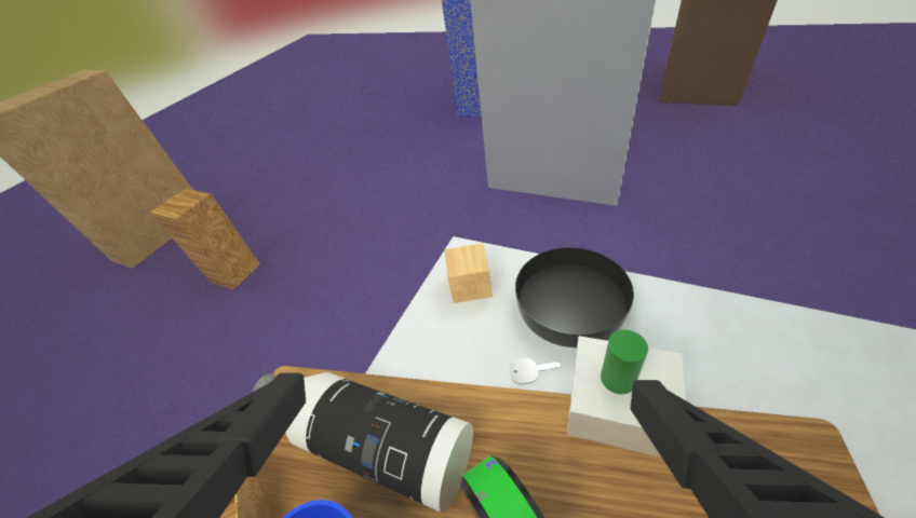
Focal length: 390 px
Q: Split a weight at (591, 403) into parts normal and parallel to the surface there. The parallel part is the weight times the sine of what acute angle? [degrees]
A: 0 deg
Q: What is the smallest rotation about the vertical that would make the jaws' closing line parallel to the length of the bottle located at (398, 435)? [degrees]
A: 21 deg
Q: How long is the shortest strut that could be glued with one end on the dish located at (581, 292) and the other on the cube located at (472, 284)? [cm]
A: 2.9 cm
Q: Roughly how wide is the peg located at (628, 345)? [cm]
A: 2.9 cm
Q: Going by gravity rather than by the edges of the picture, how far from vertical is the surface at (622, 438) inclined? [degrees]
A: 0 deg
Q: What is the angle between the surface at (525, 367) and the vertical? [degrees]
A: 90 deg
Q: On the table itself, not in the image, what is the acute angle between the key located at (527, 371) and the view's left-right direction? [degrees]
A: 6 deg
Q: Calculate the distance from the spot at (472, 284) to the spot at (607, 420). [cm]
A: 20.8 cm
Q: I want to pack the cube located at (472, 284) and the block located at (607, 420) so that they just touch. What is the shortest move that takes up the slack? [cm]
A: 12.7 cm
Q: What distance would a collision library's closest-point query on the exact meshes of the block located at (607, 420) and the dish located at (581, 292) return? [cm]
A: 1.6 cm
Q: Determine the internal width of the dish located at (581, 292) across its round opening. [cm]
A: 12.6 cm
